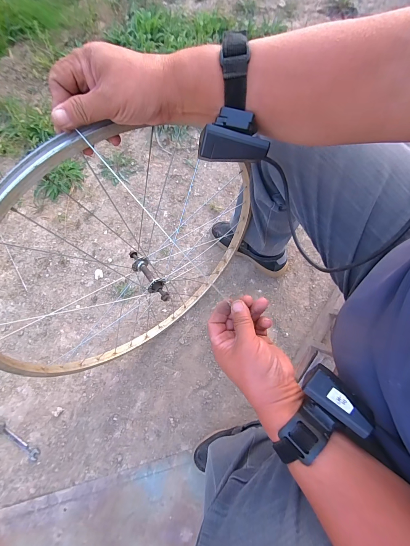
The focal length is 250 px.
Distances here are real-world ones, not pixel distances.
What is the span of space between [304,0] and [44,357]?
71.11 inches

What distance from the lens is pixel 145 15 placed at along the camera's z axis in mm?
1147

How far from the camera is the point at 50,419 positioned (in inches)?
26.65

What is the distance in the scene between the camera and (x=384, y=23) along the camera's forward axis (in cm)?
20.8

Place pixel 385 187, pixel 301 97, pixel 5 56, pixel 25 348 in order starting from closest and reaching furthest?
pixel 301 97
pixel 385 187
pixel 25 348
pixel 5 56

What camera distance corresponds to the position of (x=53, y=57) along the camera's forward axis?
1.107 meters

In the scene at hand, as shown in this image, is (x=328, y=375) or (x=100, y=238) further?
(x=100, y=238)

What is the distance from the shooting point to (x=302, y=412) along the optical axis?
0.868 ft

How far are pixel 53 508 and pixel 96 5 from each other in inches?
76.23

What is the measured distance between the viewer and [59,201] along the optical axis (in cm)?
92.9

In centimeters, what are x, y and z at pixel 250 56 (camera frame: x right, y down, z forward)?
(3.9, -19.2, 23.2)

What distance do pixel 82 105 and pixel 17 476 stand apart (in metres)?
0.889

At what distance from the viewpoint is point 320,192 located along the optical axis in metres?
0.380

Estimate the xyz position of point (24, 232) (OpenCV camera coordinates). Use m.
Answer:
(-0.652, -0.142, 0.883)

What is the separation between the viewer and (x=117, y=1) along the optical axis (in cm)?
123.0

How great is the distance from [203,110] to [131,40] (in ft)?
4.023

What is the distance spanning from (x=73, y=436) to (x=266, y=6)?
6.132ft

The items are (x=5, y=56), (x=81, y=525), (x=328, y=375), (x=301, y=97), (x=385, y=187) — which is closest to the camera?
(x=301, y=97)

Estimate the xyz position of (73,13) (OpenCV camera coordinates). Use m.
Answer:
(-0.600, -1.167, 1.142)

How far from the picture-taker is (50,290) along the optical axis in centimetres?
81.8

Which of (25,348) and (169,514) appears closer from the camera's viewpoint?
(169,514)

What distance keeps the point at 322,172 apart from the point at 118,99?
281 mm

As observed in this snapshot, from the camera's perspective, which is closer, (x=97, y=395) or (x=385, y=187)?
(x=385, y=187)
